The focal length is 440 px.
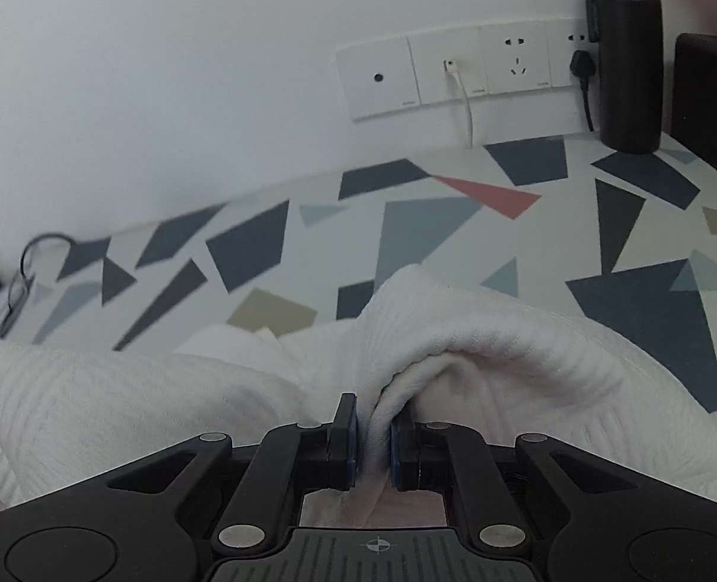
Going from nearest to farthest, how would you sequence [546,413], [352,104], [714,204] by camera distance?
[546,413] < [714,204] < [352,104]

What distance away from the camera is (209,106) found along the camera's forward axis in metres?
0.51

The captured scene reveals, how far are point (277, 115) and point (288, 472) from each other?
0.52 meters

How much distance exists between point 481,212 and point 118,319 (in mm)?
394

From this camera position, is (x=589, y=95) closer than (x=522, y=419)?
No

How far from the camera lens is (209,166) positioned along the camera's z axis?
22.06 inches

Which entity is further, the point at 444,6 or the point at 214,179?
the point at 214,179

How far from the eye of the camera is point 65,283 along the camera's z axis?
0.55m

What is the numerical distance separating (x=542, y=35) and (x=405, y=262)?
13.76 inches

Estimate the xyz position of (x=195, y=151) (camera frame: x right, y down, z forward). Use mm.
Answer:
(-219, -187, 548)

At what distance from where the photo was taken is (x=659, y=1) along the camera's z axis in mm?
324

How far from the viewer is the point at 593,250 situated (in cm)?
34.1

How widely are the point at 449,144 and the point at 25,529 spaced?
57.0cm

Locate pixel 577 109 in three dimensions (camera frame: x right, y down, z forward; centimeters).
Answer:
(28.7, -24.3, 50.2)

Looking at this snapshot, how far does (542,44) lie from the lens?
45.4 centimetres

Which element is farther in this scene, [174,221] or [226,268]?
[174,221]

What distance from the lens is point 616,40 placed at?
14.80 inches

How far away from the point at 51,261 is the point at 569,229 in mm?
734

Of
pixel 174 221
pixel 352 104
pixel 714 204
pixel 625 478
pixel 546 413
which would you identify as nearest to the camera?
pixel 625 478

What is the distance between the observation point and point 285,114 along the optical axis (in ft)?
1.71

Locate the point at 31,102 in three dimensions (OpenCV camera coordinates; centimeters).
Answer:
(-48.2, -27.9, 47.6)

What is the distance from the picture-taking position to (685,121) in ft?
1.44

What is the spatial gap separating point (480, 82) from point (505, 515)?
0.54 m
